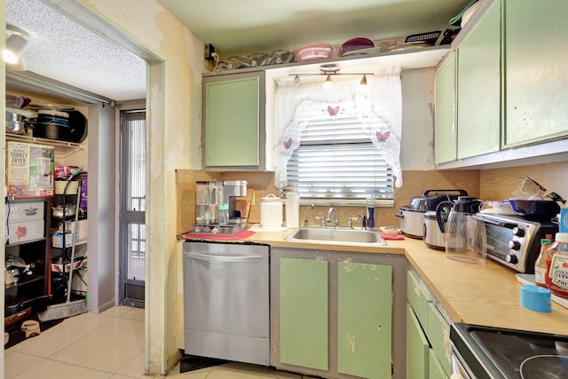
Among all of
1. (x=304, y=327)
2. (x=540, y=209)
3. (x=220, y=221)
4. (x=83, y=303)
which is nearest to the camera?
(x=540, y=209)

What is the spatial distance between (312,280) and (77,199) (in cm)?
265

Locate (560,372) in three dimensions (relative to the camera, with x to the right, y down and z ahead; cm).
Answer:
(60, 40, 56)

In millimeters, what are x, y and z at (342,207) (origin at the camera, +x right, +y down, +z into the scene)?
(510, 156, 2275)

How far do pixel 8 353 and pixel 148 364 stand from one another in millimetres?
1232

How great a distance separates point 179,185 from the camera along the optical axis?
200cm

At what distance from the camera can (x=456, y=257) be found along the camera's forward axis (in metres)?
1.34

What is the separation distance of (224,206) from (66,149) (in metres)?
2.21

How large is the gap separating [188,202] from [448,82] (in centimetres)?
209

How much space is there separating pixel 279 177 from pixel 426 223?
1229 mm

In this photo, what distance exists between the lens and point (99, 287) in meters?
2.74

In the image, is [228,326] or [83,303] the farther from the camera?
[83,303]

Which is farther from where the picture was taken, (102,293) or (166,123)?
(102,293)

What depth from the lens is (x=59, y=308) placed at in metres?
2.57

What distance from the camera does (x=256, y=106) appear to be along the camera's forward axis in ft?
7.00

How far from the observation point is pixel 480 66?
1.28 m

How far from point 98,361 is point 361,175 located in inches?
100

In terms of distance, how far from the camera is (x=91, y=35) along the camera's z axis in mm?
1730

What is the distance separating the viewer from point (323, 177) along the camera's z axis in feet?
7.73

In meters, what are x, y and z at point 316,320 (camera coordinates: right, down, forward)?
(0.21, 0.86, 1.69)

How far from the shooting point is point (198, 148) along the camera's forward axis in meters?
2.28

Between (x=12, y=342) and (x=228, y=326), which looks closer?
(x=228, y=326)

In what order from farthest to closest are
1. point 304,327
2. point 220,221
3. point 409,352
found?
point 220,221 > point 304,327 > point 409,352
